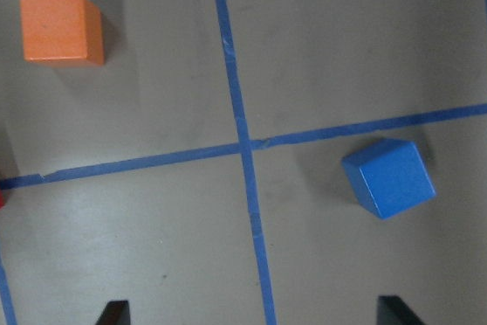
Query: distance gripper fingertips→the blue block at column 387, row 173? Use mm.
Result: The fingertips are 209 millimetres from the blue block at column 387, row 173.
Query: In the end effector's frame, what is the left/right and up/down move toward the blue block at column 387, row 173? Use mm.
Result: In the tool frame, pointing the fingers straight at the blue block at column 387, row 173 calls for a shift of 120 millimetres to the right and 29 millimetres up.
